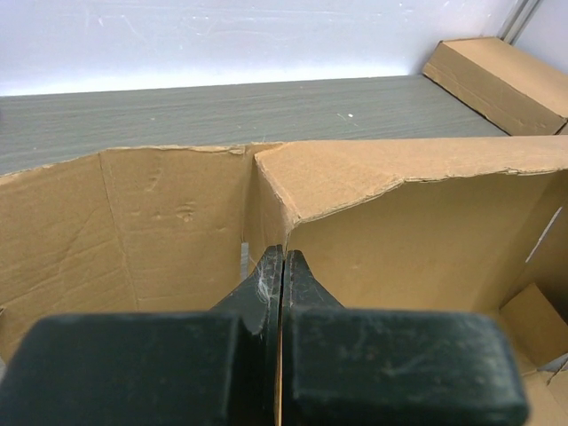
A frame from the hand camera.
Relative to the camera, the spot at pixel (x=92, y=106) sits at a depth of 43.8 cm.
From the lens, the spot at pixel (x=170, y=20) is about 45.5 cm away.
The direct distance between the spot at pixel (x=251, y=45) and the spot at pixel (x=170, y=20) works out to 12.2 cm.
